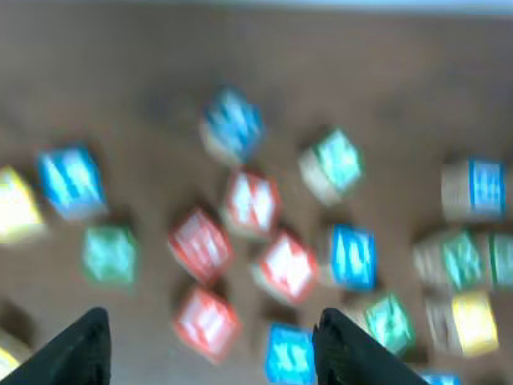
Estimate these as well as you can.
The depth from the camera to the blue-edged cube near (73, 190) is 25 cm.
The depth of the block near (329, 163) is 28 cm.
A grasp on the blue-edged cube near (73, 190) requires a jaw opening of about 4 cm.
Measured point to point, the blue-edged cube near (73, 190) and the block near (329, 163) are 17 cm apart.
